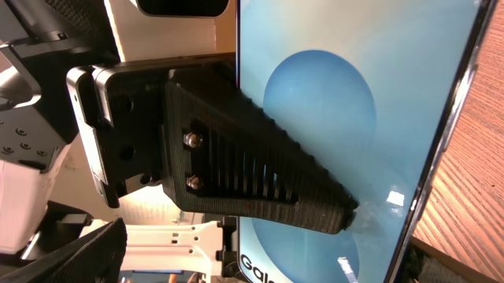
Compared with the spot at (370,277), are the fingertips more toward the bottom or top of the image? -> top
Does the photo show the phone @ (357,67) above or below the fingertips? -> above
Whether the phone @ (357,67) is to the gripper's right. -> yes
